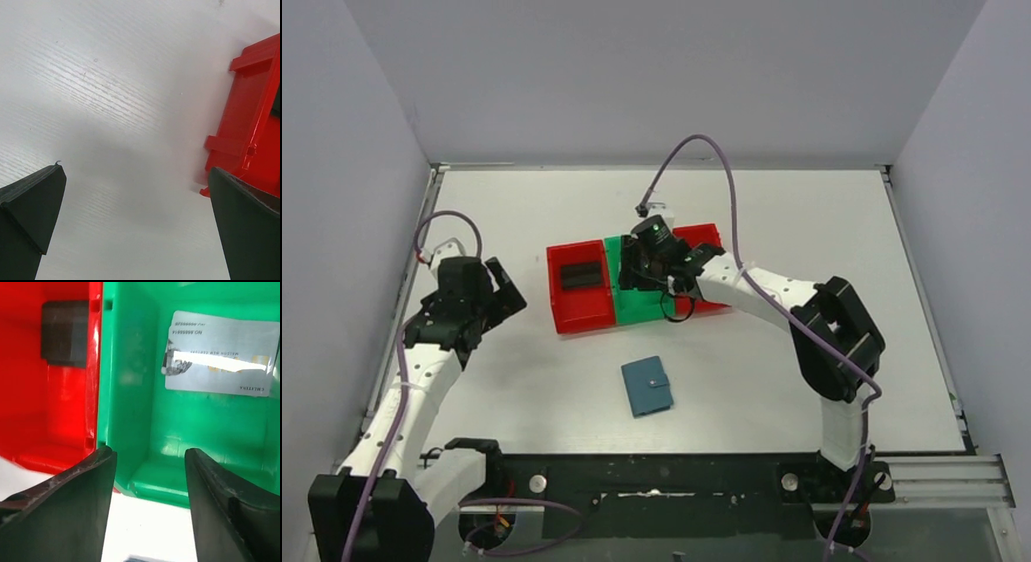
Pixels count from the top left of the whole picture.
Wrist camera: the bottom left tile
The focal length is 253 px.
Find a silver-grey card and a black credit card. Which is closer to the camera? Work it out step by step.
Silver-grey card: at (222, 353), depth: about 20.6 cm
Black credit card: at (64, 334), depth: about 23.7 cm
Depths: 20.6 < 23.7
Answer: silver-grey card
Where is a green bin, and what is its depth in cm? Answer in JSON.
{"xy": [159, 451], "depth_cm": 23.7}
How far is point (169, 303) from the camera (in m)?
0.22
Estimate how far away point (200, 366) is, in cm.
21.3
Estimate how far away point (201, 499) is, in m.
0.10
